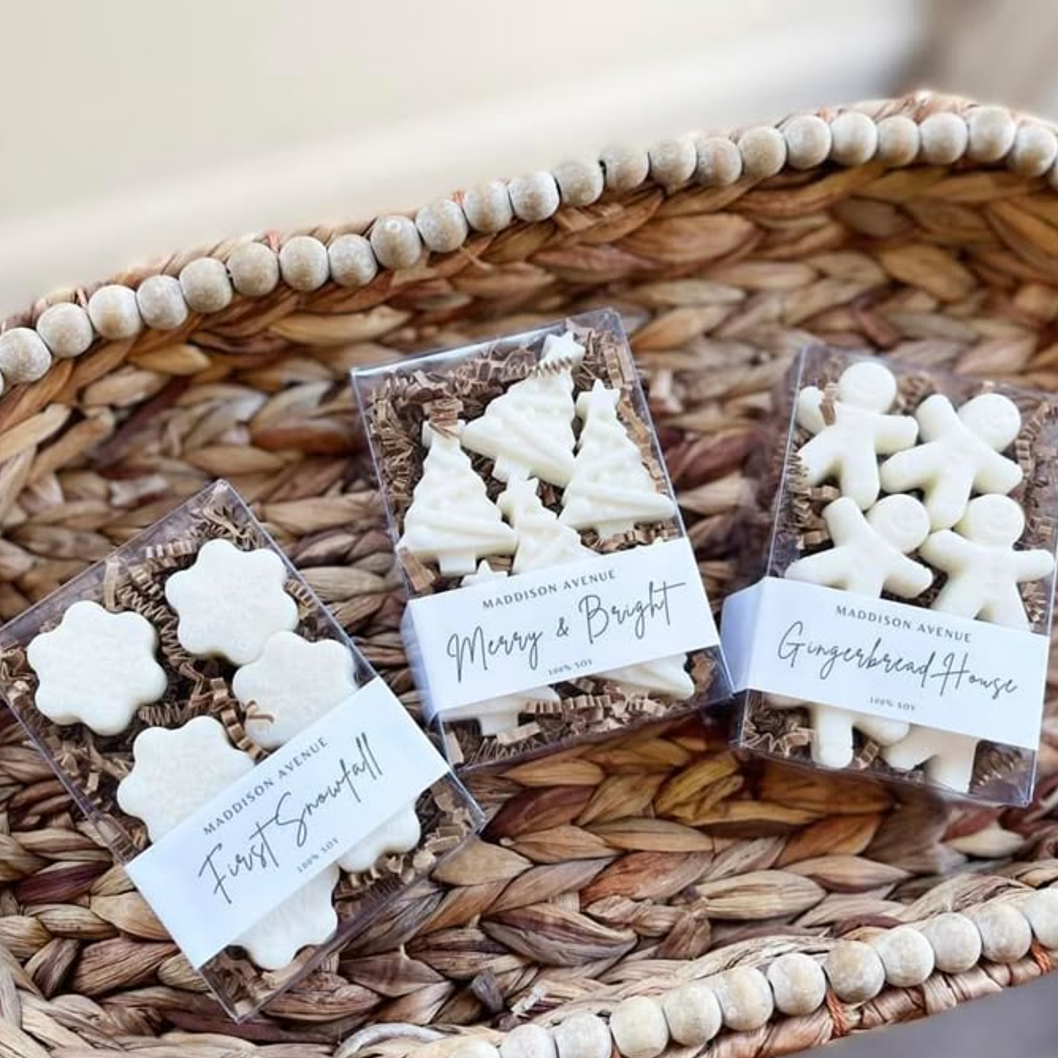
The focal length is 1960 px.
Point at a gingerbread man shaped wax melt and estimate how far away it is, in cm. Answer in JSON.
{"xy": [852, 431], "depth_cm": 54.3}
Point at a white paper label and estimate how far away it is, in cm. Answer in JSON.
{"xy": [284, 822], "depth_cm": 51.0}
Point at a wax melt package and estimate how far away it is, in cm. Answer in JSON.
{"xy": [232, 748], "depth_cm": 51.3}
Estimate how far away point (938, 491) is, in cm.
54.0
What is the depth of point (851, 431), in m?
0.543
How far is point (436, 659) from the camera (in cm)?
52.1
